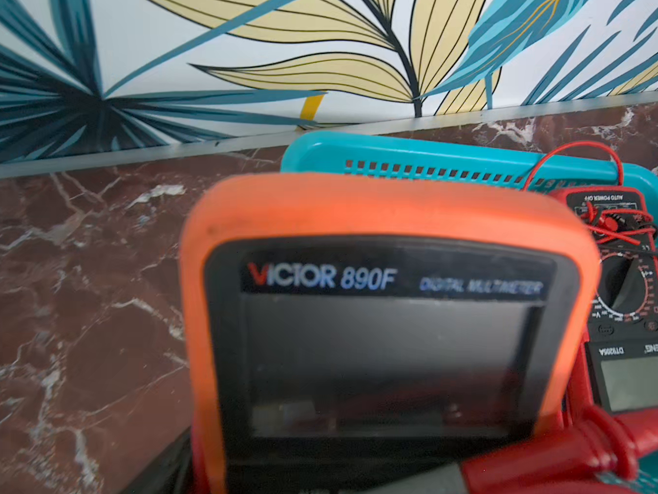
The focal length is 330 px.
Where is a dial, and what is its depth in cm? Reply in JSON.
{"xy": [624, 279], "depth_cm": 26.9}
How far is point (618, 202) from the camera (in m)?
0.281
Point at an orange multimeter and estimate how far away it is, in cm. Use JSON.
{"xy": [386, 307], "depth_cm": 5.8}
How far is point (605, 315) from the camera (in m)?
0.261
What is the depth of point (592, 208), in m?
0.260
